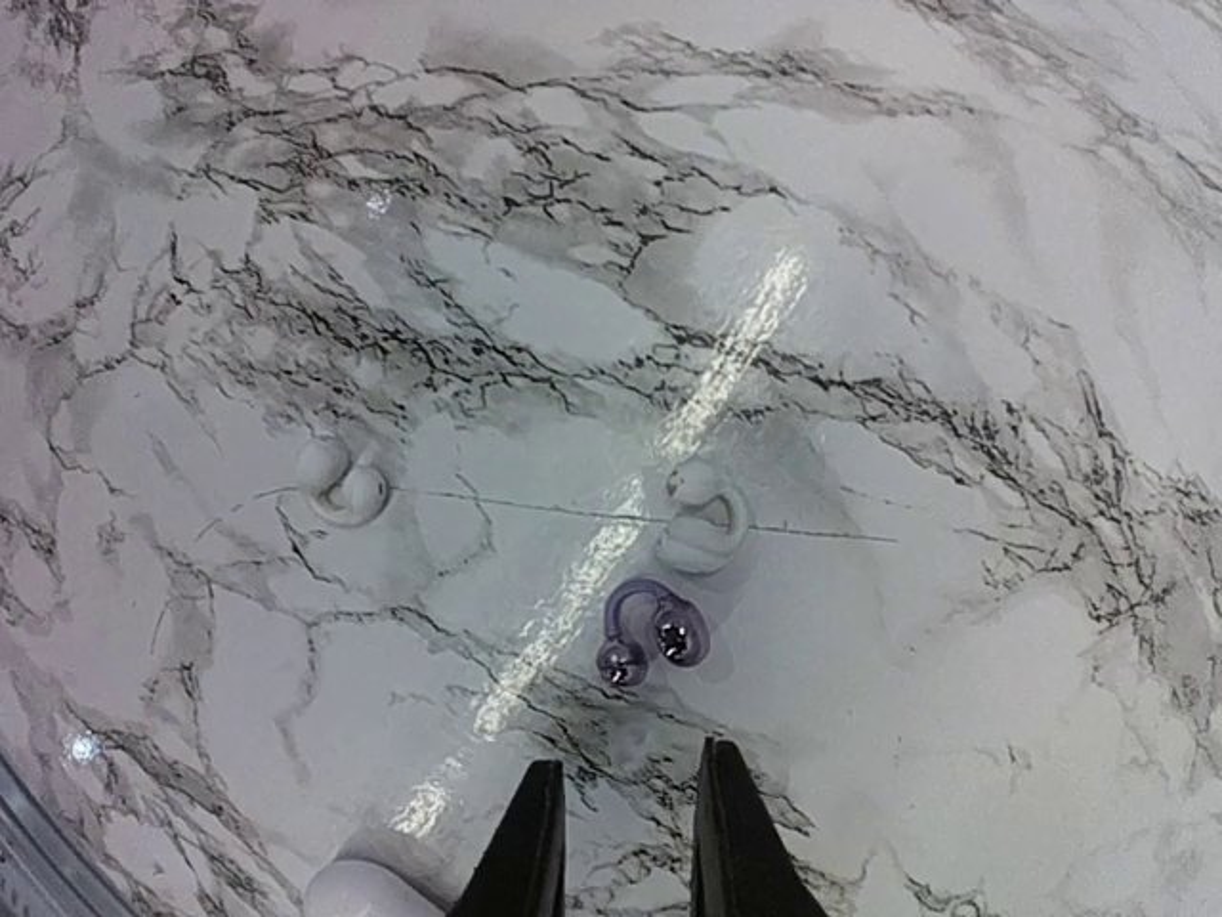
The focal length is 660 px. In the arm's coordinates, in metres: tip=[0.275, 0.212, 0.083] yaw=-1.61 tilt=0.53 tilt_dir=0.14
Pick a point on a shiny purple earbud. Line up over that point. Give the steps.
Shiny purple earbud: pixel (676, 625)
Spot straight below the gripper: (629, 671)
Offset right in the image: about 0.012 m
Offset up in the image: about 0.013 m
Image right, in the arm's axes = (cos(yaw), sin(yaw)) = (cos(-1.61), sin(-1.61)) = (-0.039, -0.999)
Image up, in the arm's axes = (-sin(yaw), cos(yaw)) = (0.999, -0.039)
Move = offset right * image right + offset up * image up = 0.012 * (-0.039, -0.999) + 0.013 * (0.999, -0.039) = (0.013, -0.012) m
New position = tip + move = (0.275, 0.212) + (0.013, -0.012) = (0.288, 0.200) m
Length of the move = sqrt(0.013^2 + (-0.012)^2) = 0.018 m
Already lined up (within 0.02 m)? 0.018 < 0.02, so yes
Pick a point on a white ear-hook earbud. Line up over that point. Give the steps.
White ear-hook earbud: pixel (694, 545)
Spot straight below the gripper: (629, 671)
Offset right in the image: about 0.017 m
Offset up in the image: about 0.033 m
Image right, in the arm's axes = (cos(yaw), sin(yaw)) = (cos(-1.61), sin(-1.61)) = (-0.039, -0.999)
Image up, in the arm's axes = (-sin(yaw), cos(yaw)) = (0.999, -0.039)
Move = offset right * image right + offset up * image up = 0.017 * (-0.039, -0.999) + 0.033 * (0.999, -0.039) = (0.032, -0.018) m
New position = tip + move = (0.275, 0.212) + (0.032, -0.018) = (0.307, 0.194) m
Length of the move = sqrt(0.032^2 + (-0.018)^2) = 0.037 m
Already lined up (within 0.02 m)? 0.037 >= 0.02, so no
